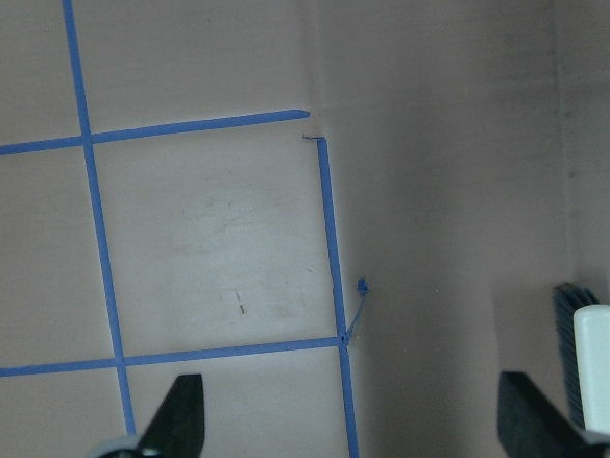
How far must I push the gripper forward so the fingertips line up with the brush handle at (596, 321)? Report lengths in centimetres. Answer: Something like 27.6 cm.
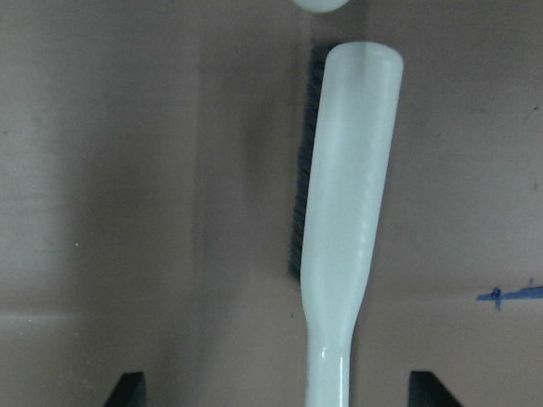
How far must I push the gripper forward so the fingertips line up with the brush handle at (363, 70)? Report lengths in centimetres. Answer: Something like 5.2 cm.
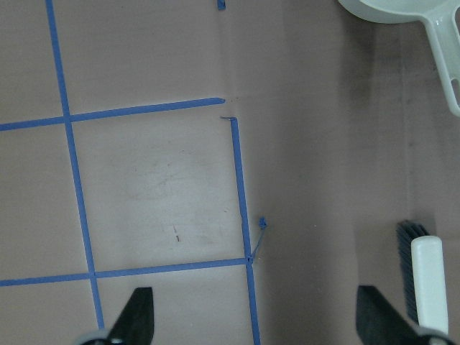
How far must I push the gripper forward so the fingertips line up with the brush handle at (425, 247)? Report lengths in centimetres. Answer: Something like 26.5 cm.
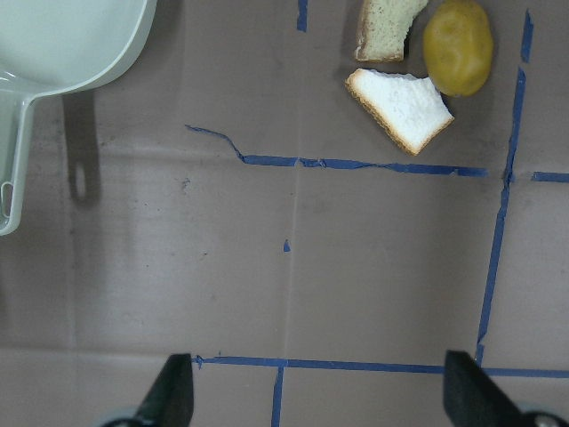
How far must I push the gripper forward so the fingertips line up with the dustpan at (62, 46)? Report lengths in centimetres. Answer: Something like 29.0 cm.
